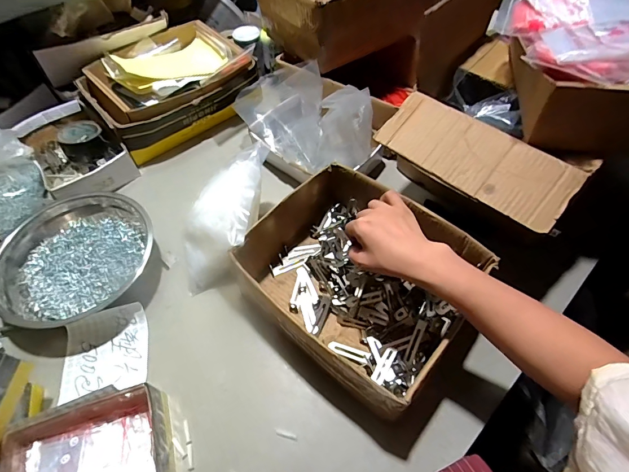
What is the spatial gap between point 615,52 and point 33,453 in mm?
878

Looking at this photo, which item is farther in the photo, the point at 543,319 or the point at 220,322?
the point at 220,322

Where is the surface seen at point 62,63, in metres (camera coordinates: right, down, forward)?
(-0.533, -0.365, 0.772)

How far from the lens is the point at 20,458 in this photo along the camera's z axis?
17.58 inches

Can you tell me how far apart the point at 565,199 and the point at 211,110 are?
690 mm

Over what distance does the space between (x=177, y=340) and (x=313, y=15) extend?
61.1 centimetres

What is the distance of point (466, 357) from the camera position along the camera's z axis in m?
0.551

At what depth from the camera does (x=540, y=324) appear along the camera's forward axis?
38.4cm

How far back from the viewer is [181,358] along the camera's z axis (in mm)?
566

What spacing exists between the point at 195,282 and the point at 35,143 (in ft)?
1.743

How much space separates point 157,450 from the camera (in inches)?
17.35

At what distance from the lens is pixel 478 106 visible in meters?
0.600

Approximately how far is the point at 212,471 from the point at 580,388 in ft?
1.445

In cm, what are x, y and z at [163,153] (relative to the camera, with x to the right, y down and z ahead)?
(-33.8, -18.5, 81.8)

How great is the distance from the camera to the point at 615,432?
260 mm

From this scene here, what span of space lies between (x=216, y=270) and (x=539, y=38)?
59.3 centimetres

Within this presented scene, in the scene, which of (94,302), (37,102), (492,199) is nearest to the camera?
(492,199)

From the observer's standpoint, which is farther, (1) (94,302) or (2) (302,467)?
(1) (94,302)

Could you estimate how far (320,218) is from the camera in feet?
2.209

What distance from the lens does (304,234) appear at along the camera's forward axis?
2.192 ft

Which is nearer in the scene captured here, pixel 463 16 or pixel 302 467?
pixel 302 467

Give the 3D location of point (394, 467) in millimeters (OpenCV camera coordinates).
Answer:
(103, 297, 467)

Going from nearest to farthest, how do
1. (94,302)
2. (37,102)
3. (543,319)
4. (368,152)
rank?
(543,319) → (94,302) → (368,152) → (37,102)
